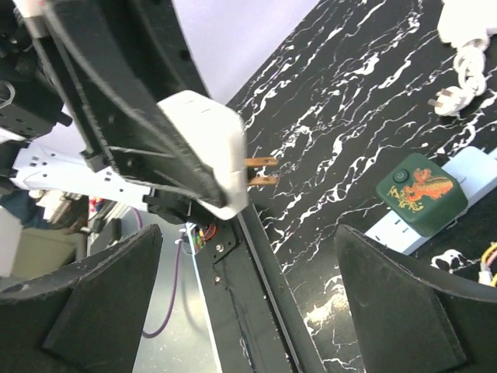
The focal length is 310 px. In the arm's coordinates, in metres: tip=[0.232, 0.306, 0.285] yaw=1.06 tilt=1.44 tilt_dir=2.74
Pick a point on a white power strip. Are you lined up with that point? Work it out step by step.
White power strip: at (474, 167)
Spot straight below the gripper: (412, 302)
Offset right in the picture ≈ 0.100 m
Offset up in the picture ≈ 0.114 m
Picture right, in the arm's axes = (cos(yaw), sin(yaw)) = (cos(1.06), sin(1.06)) = (0.489, 0.872)
Picture up, in the arm's axes = (-sin(yaw), cos(yaw)) = (-0.872, 0.489)
Move = offset right × picture right + offset up × picture up = 0.100 × (0.489, 0.872) + 0.114 × (-0.872, 0.489) = (-0.051, 0.143) m
Goal = tip + move = (0.232, 0.306) + (-0.051, 0.143) = (0.181, 0.449) m
Length of the move = √((-0.051)² + 0.143²) = 0.152 m
Lined up (within 0.02 m)? 0.152 ≥ 0.02, so no
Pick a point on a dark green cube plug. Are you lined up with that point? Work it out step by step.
Dark green cube plug: at (425, 196)
Spot straight below the gripper: (412, 302)
Offset right in the picture ≈ 0.056 m
Offset up in the picture ≈ 0.074 m
Picture right, in the arm's axes = (cos(yaw), sin(yaw)) = (cos(1.06), sin(1.06)) = (0.489, 0.872)
Picture up, in the arm's axes = (-sin(yaw), cos(yaw)) = (-0.872, 0.489)
Move = offset right × picture right + offset up × picture up = 0.056 × (0.489, 0.872) + 0.074 × (-0.872, 0.489) = (-0.037, 0.085) m
Goal = tip + move = (0.232, 0.306) + (-0.037, 0.085) = (0.195, 0.391) m
Length of the move = √((-0.037)² + 0.085²) = 0.093 m
Lined up (within 0.02 m)? 0.093 ≥ 0.02, so no
